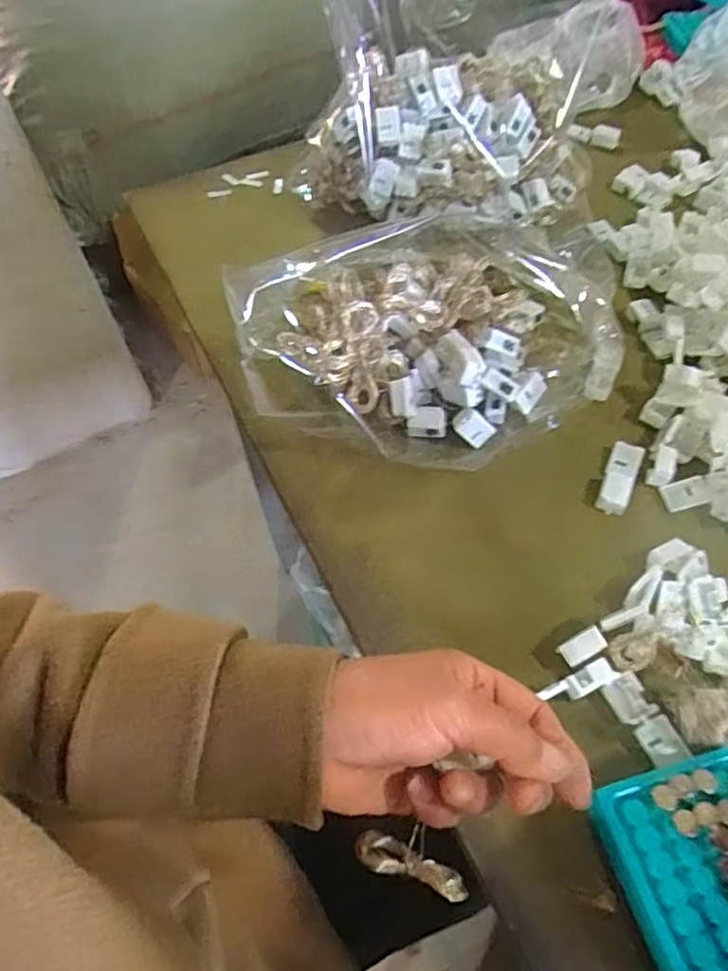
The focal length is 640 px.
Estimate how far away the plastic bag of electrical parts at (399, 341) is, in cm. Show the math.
Opposite edges: (235, 336), (624, 336)
Actual size ≈ 27.5 cm
Apparent size = 624 − 235 = 389 px
Distance from the camera = focal length × actual size / apparent size = 640 × 27.5 / 389 = 45.2 cm
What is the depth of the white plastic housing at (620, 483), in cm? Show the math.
Opposite edges: (629, 444), (607, 514)
Actual size ≈ 5.0 cm
Apparent size = √((629 − 607)² + (514 − 444)²) = 73 px
Distance from the camera = focal length × actual size / apparent size = 640 × 5.0 / 73 = 43.8 cm
